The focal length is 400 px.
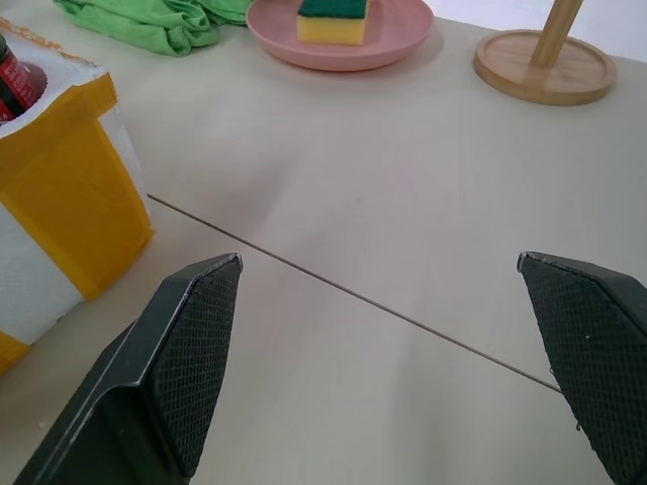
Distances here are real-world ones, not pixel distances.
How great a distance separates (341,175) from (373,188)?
26mm

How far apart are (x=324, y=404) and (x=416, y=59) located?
0.355 m

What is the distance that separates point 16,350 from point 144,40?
335mm

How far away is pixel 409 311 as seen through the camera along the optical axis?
218 mm

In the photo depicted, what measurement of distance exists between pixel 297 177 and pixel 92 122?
142 mm

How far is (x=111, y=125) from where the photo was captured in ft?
0.589

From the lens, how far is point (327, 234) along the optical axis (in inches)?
9.91

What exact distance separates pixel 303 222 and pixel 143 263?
0.100 metres

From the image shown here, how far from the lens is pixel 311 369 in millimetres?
196

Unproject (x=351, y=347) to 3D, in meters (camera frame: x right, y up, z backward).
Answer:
(0.016, -0.054, -0.204)

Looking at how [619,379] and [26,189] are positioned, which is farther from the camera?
[26,189]

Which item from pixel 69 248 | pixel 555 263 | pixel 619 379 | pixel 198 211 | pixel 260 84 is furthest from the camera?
pixel 260 84

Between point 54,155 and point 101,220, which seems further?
point 101,220

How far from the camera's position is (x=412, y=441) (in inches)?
6.89

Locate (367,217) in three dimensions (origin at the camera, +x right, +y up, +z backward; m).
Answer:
(0.031, 0.016, -0.262)

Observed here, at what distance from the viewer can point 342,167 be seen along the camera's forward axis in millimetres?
293

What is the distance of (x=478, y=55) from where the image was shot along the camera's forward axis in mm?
390

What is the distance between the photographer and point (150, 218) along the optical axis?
234 mm

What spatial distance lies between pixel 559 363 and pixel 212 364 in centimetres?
7.2

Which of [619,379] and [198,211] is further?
[198,211]

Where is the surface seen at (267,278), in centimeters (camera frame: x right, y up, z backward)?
(-3.0, -2.1, -23.1)

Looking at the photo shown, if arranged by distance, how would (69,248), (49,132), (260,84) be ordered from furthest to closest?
(260,84) > (69,248) > (49,132)

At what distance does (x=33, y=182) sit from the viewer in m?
0.156
